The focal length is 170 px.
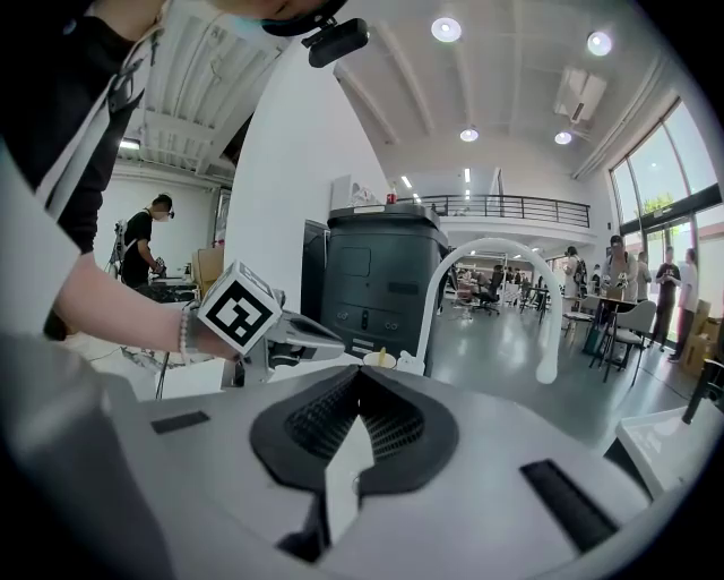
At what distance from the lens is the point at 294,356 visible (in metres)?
0.205

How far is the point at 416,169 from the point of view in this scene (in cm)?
458.8

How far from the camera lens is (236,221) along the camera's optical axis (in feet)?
1.649

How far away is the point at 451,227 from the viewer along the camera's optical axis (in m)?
4.313

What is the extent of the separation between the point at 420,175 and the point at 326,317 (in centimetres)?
586.2

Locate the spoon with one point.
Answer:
(382, 354)

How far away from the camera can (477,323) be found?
2652 mm

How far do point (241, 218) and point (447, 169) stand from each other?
18.851 feet

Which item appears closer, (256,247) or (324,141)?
(256,247)

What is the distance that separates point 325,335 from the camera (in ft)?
0.821

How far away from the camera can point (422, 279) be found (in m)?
0.646

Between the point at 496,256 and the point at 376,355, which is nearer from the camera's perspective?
the point at 376,355

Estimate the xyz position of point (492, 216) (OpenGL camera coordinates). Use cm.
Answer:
(350.9, 183.3, -378.3)

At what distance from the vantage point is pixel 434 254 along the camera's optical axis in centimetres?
66.6

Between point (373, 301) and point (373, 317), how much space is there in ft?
0.221

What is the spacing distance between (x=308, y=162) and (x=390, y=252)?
0.499m

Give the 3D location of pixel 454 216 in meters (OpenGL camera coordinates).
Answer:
(2.557, 1.897, -4.262)

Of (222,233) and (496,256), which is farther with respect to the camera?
(496,256)
